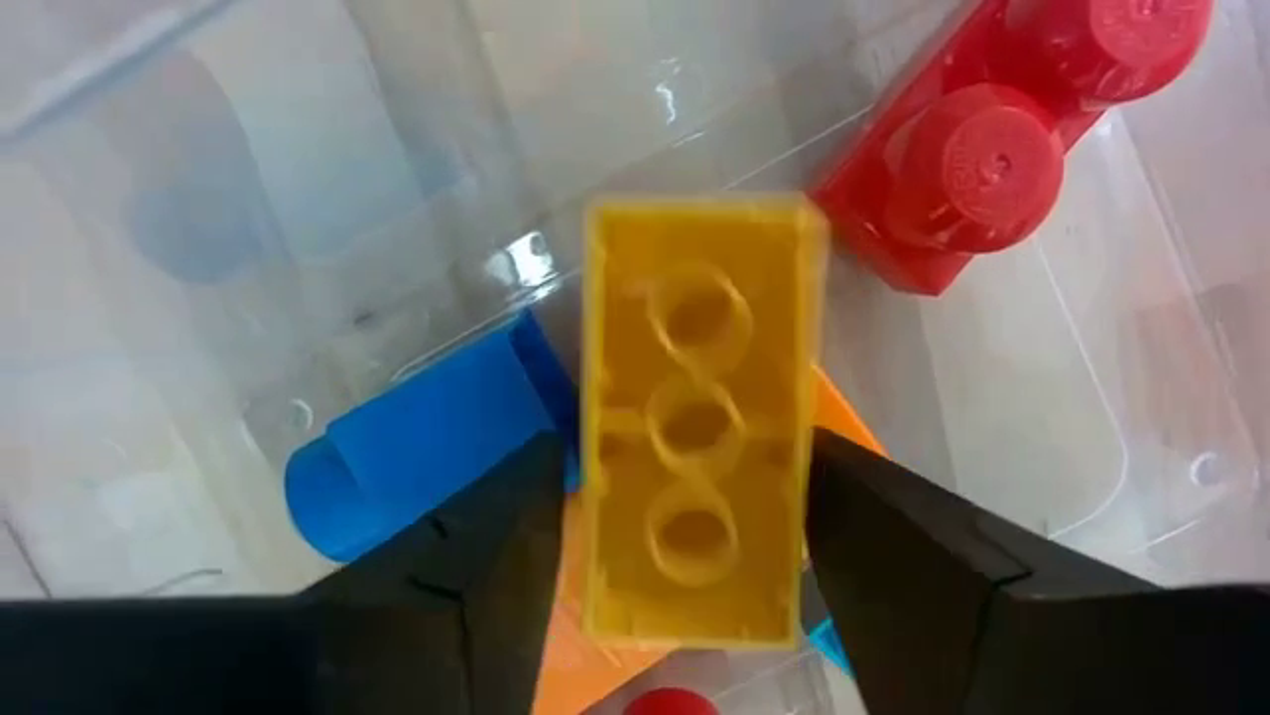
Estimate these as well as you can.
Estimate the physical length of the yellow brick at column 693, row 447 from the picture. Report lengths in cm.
roughly 6.4 cm

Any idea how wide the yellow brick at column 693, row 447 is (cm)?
roughly 3.1 cm

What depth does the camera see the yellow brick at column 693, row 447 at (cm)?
roughly 9.2 cm

